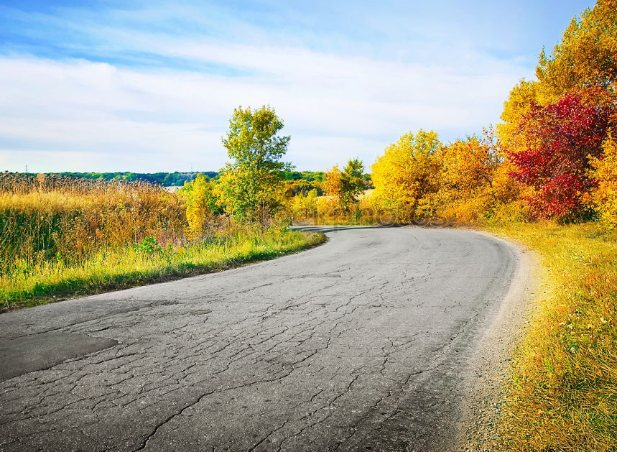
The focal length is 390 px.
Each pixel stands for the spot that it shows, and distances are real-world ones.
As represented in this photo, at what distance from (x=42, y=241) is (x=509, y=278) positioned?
1172 centimetres

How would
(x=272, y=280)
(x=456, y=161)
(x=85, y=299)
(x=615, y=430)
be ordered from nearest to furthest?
(x=615, y=430) < (x=85, y=299) < (x=272, y=280) < (x=456, y=161)

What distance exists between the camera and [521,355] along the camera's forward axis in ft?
13.9

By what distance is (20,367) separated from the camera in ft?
13.2

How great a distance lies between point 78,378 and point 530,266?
980 cm

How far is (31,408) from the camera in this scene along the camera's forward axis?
3285 millimetres

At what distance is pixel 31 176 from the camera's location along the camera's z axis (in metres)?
12.1

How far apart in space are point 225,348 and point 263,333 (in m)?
0.59

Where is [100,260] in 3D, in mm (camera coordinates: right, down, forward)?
(-4857, 802, 9331)

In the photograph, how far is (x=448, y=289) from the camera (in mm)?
7284

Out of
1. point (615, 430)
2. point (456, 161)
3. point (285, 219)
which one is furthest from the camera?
point (456, 161)

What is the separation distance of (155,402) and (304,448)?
1.40m

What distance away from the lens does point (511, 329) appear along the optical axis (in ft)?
16.8

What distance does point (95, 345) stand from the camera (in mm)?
4608

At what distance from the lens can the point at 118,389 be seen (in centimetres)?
357

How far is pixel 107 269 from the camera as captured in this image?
8326 millimetres

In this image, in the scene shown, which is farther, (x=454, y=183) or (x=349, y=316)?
(x=454, y=183)

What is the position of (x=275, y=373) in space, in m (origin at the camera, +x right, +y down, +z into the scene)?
(-0.32, 1.45, 3.86)

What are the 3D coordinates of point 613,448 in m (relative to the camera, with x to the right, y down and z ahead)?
(1.90, 1.38, 2.35)

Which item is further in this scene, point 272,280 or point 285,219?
point 285,219

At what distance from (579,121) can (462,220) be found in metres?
13.2

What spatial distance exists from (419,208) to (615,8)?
18466 millimetres

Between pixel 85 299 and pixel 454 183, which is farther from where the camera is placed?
pixel 454 183
